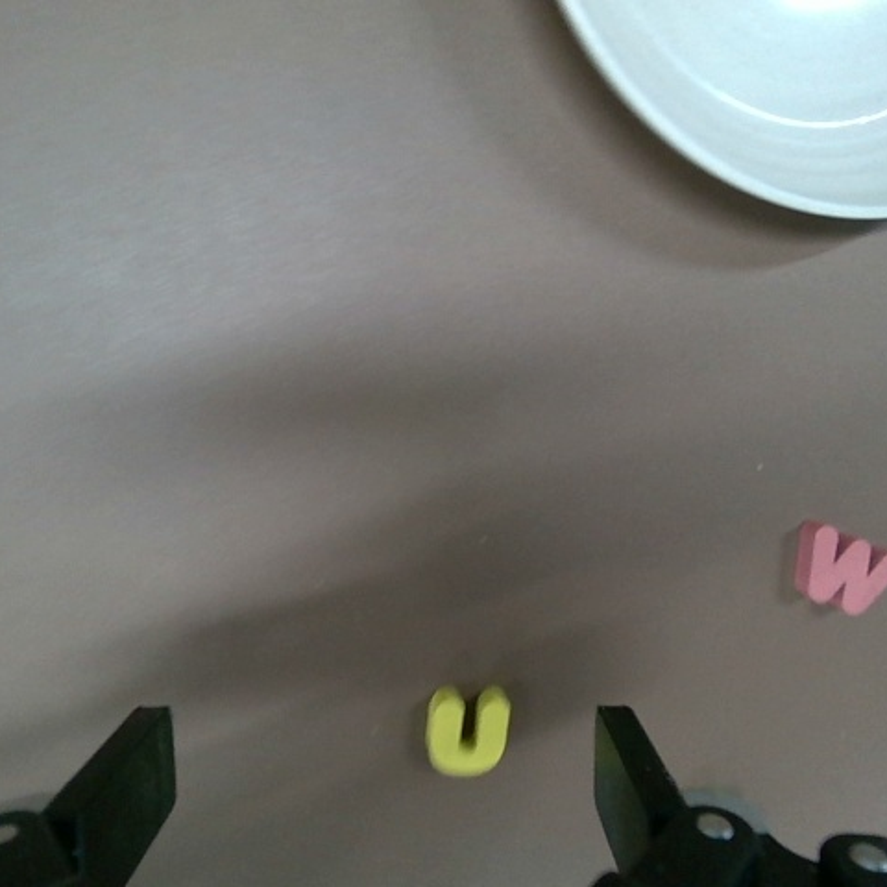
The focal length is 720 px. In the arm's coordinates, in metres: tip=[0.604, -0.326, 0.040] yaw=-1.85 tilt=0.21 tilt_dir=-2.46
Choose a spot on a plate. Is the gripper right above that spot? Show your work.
Plate: pixel (850, 109)
Going straight down, the gripper lands at: (367, 629)
Gap right in the image: about 0.144 m
Gap up in the image: about 0.146 m
Image right, in the arm's axes = (cos(yaw), sin(yaw)) = (cos(-1.85), sin(-1.85)) = (-0.276, -0.961)
Image up, in the arm's axes = (-sin(yaw), cos(yaw)) = (0.961, -0.276)
Move = gap right * image right + gap up * image up = 0.144 * (-0.276, -0.961) + 0.146 * (0.961, -0.276) = (0.101, -0.179) m
Target = tip + move = (0.604, -0.326) + (0.101, -0.179) = (0.705, -0.505) m
Distance to move = sqrt(0.101^2 + (-0.179)^2) = 0.206 m
Lined up (within 0.02 m)? 0.206 >= 0.02, so no
